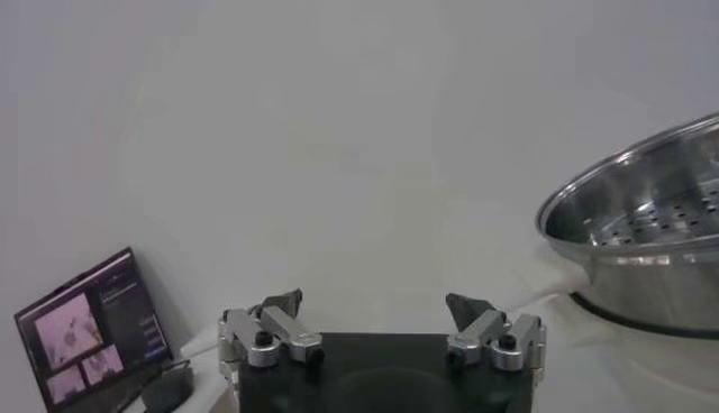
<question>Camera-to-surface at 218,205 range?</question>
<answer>About 29.2 inches.</answer>
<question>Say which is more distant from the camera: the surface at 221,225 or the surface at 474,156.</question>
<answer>The surface at 221,225.</answer>
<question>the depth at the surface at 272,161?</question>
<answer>About 27.9 inches.</answer>
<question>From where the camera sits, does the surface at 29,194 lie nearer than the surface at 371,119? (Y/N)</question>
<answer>N.</answer>
